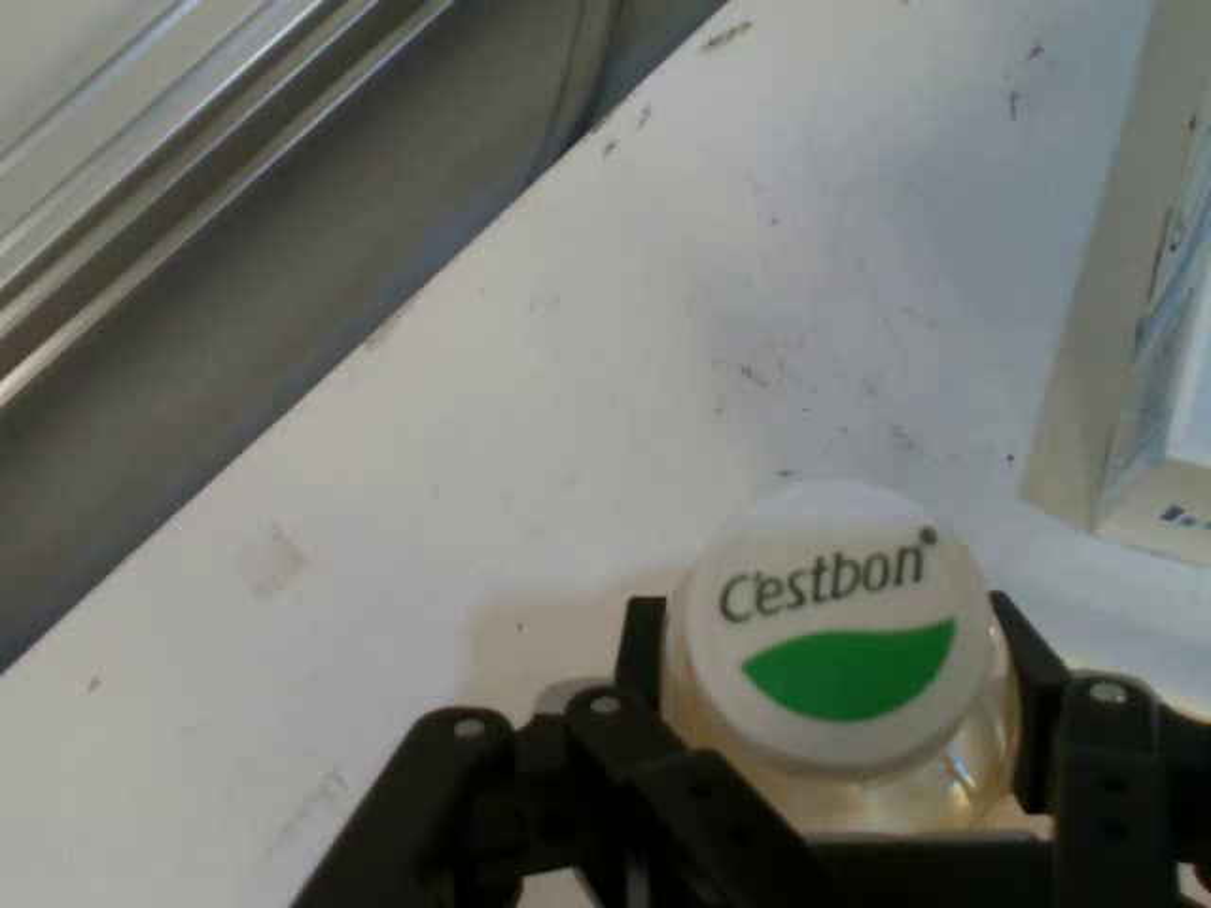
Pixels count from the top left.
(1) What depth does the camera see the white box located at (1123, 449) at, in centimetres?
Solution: Looks like 30.2 centimetres.
